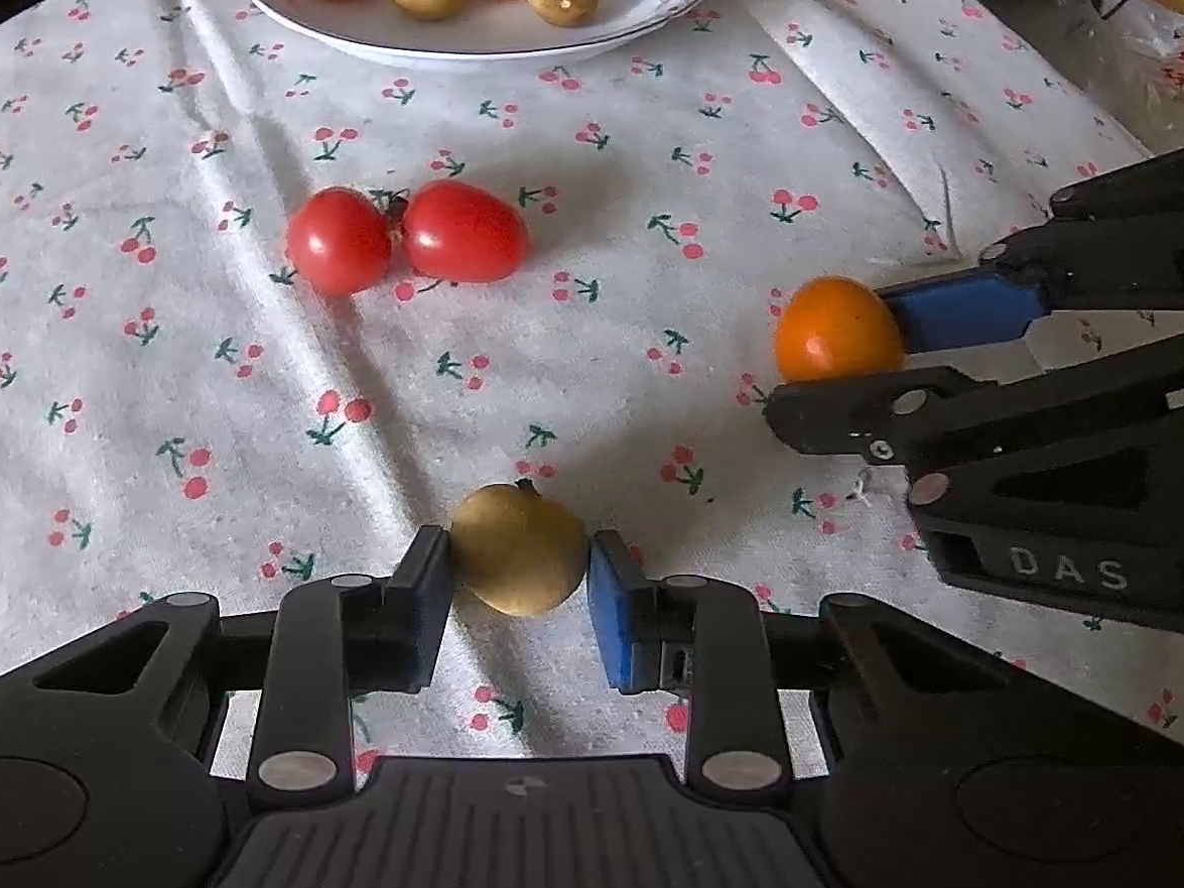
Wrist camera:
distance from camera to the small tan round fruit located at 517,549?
about 13.8 cm
